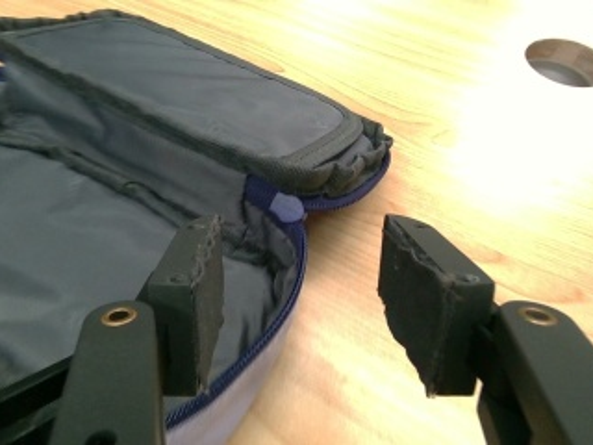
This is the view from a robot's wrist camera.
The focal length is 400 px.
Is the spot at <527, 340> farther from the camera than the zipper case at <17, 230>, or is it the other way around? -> the zipper case at <17, 230>
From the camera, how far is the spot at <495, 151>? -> 21.7cm
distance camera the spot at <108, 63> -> 18.5cm
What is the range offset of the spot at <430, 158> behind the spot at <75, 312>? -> 6.2cm
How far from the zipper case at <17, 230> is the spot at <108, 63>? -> 8.8cm
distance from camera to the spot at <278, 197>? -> 15.0cm
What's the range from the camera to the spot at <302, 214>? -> 14.8cm
